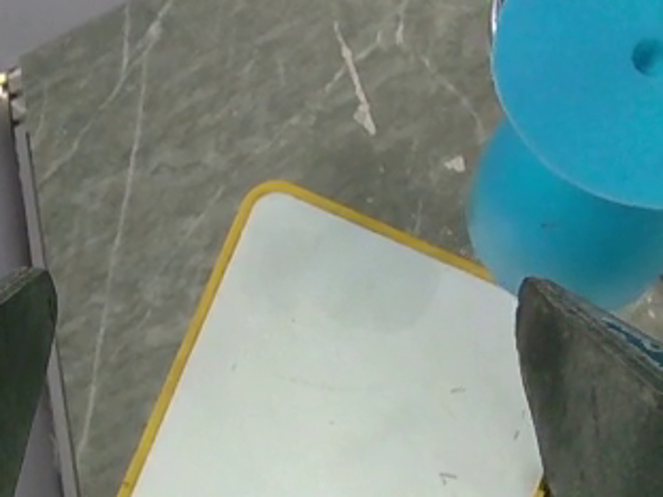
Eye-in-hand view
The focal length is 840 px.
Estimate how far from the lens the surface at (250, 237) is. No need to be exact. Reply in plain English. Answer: Roughly 45cm from the viewpoint.
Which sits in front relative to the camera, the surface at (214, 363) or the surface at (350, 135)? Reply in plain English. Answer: The surface at (214, 363) is nearer.
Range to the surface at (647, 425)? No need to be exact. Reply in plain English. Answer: Around 10cm.
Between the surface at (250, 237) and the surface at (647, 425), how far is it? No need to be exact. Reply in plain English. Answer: Close to 36cm.
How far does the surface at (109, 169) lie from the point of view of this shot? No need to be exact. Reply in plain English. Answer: Around 66cm.
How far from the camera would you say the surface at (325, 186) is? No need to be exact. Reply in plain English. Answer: Approximately 59cm.
